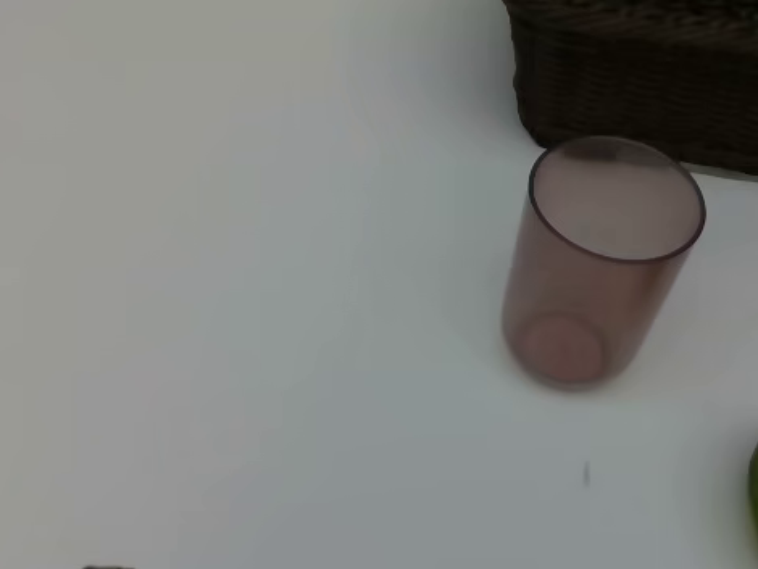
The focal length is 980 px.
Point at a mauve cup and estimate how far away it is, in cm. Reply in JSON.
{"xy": [613, 220], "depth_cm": 40.6}
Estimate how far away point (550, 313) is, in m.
0.39
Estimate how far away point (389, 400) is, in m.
0.42
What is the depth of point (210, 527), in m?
0.38
